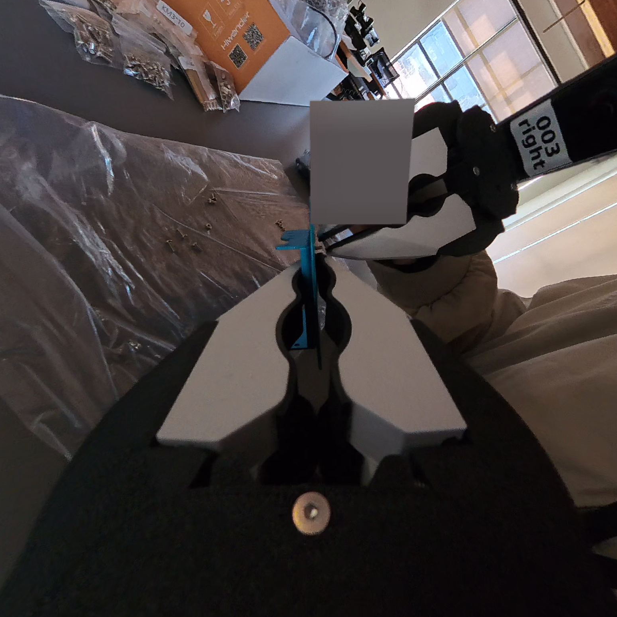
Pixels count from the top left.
Query: What is the distance between the camera and pixel (125, 232)?
Result: 0.168 meters, roughly.
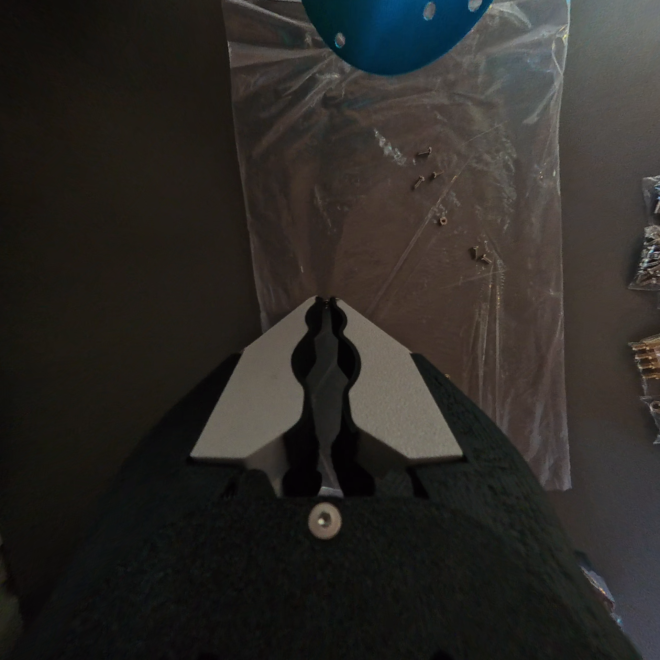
Query: What is the distance between the camera and the tiny screw at (418, 183)?
Result: 0.154 meters, roughly.
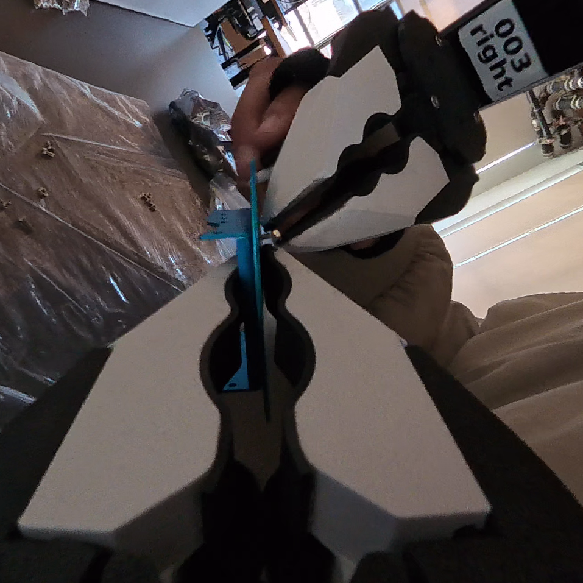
Query: What is the distance between the camera and pixel (39, 148)?
Result: 0.216 meters, roughly.
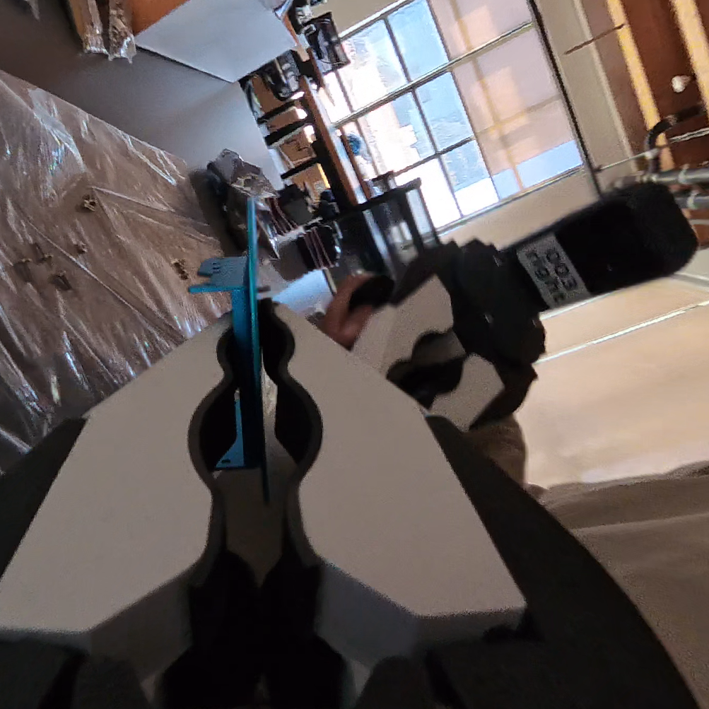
Query: What is the distance between the camera and the thin blue metal disc at (252, 375)?
Result: 0.118 meters, roughly.
